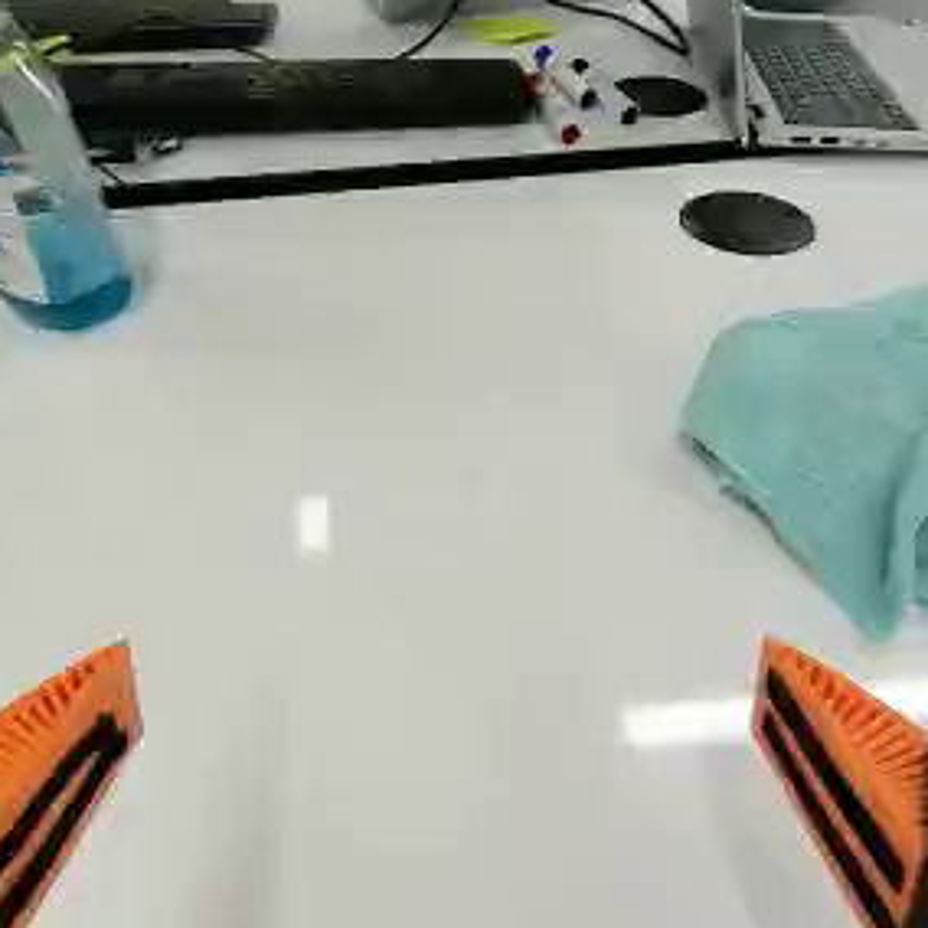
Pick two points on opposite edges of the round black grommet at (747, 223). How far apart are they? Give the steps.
Actual span ≈ 9.0 cm
Edges: (681, 223), (812, 223)
Apparent span = 812 - 681 = 131 px
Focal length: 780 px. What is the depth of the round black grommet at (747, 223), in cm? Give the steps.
Distance from the camera = focal length × actual span / apparent span = 780 × 9.0 / 131 = 53.6 cm
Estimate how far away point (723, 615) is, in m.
0.312
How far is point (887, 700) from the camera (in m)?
0.282
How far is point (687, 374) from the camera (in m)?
0.423
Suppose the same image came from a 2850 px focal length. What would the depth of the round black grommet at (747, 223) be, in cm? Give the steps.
Distance from the camera = focal length × actual span / apparent span = 2850 × 9.0 / 131 = 195.8 cm
